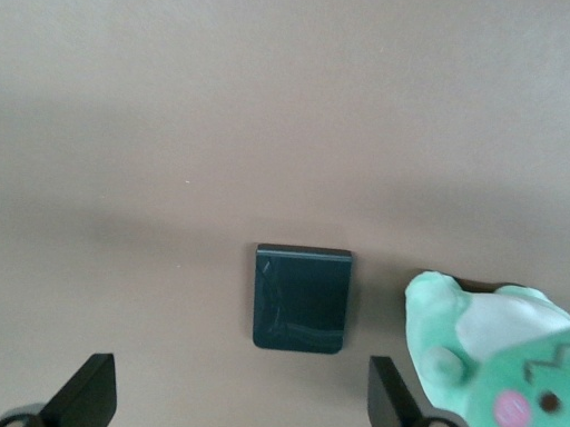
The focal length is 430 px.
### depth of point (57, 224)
It's about 33.7 centimeters away.

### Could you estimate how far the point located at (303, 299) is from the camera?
Looks like 33.2 centimeters.

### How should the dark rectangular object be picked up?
Grip it gently by its opposite sides so the shiny top doesn't get scratched.

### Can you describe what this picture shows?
A dark, glossy rectangular object and part of a pale green plush toy lie on a plain beige surface, with two black gripper fingers at the bottom edge.

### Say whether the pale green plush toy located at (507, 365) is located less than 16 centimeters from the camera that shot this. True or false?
false

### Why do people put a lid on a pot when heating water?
A lid keeps heat and steam in, so the water boils sooner.

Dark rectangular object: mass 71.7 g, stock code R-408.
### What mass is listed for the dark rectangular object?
Its listed mass is 71.7 g.

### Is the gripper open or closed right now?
It is open.

